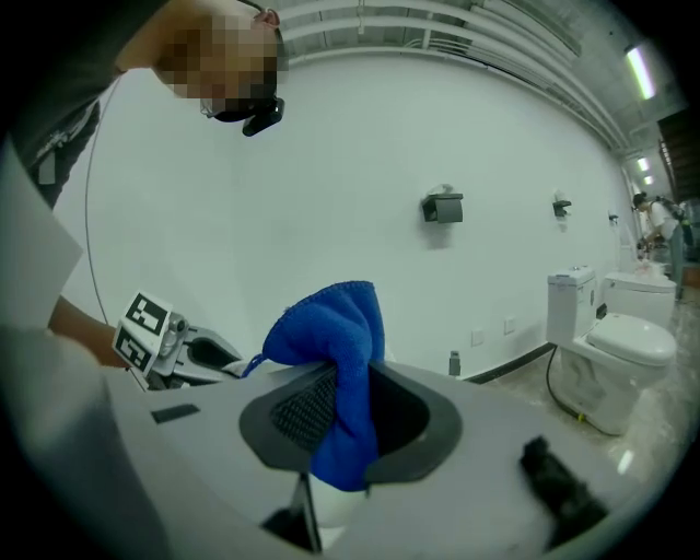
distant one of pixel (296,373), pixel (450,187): pixel (450,187)
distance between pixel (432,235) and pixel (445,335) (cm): 52.2
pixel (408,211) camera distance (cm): 75.6
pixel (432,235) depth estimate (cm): 75.7
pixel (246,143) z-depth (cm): 77.4
